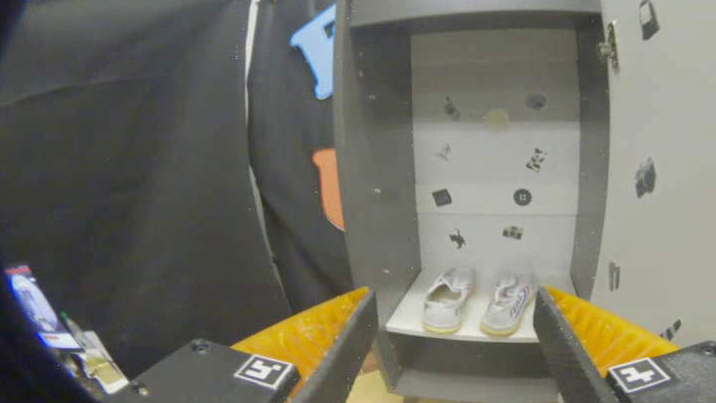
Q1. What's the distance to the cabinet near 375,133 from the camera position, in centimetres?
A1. 54.0 centimetres

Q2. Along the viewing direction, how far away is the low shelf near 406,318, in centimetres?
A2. 56.7 centimetres

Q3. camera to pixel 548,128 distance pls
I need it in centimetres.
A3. 55.6 centimetres

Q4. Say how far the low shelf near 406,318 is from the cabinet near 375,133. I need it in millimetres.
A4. 384 millimetres

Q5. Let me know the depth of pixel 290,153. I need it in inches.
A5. 44.5 inches

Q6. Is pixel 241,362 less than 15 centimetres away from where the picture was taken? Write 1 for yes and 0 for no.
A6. 1

